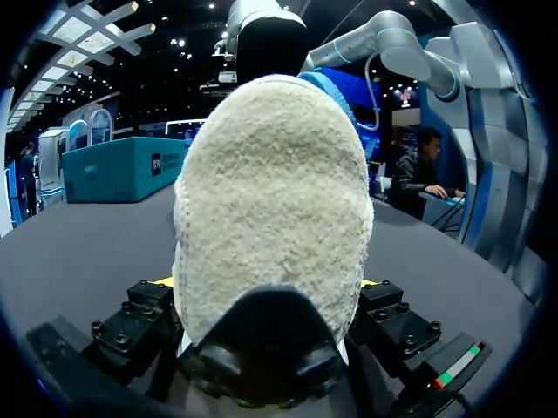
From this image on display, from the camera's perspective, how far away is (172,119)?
170.45 inches

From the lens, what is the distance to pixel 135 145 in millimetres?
282

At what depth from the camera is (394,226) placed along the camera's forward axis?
27.7cm

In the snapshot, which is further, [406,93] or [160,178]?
[406,93]

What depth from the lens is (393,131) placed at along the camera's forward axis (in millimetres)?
3404

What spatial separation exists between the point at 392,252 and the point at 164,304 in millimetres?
240

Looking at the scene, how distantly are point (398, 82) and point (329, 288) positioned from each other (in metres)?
5.178

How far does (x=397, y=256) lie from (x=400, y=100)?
15.801 feet

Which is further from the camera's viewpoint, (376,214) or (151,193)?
(151,193)

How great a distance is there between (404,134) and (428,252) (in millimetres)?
4378

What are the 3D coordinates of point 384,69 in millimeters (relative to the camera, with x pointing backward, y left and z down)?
(-2949, -2777, -3472)

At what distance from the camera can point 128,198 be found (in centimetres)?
30.6

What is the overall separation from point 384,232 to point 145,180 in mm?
484

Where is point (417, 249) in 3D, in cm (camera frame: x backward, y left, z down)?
(-19.7, -20.3, 5.8)

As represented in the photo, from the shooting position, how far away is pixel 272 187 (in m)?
0.045

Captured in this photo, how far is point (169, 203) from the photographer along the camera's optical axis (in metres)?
0.329

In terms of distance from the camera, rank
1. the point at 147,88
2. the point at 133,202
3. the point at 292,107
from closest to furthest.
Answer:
the point at 292,107, the point at 133,202, the point at 147,88

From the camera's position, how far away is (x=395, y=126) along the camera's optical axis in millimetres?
3333

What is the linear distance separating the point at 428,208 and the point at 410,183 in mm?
297

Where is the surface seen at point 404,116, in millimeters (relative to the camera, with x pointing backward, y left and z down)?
(-3043, -3029, -2126)

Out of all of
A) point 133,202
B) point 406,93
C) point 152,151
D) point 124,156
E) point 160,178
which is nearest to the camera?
point 124,156

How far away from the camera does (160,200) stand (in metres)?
0.342

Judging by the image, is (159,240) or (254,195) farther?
(159,240)
